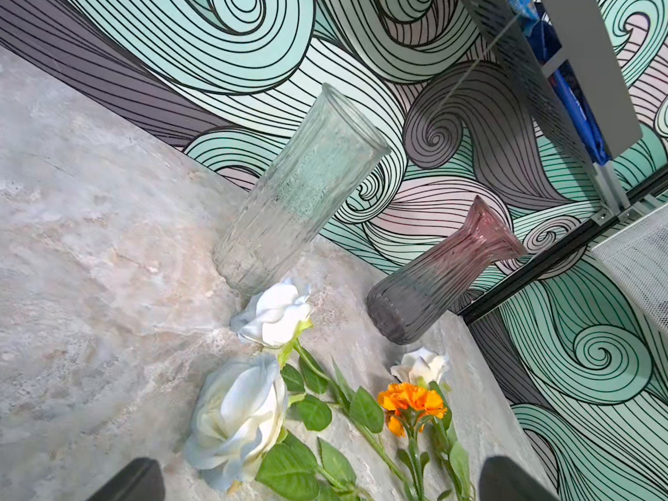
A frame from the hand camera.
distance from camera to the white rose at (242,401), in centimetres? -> 22.0 centimetres.
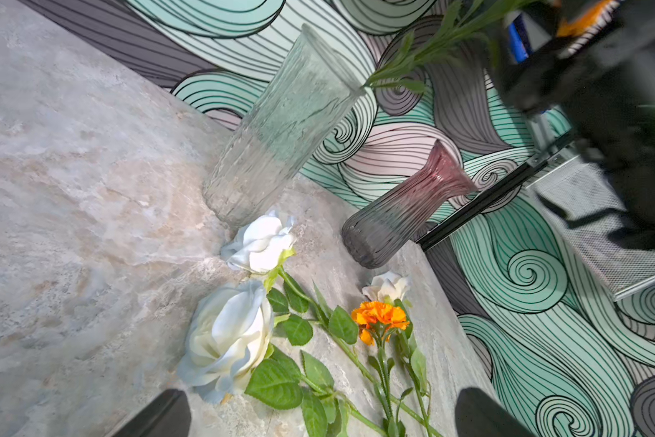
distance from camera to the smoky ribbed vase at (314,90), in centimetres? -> 25.2 centimetres.
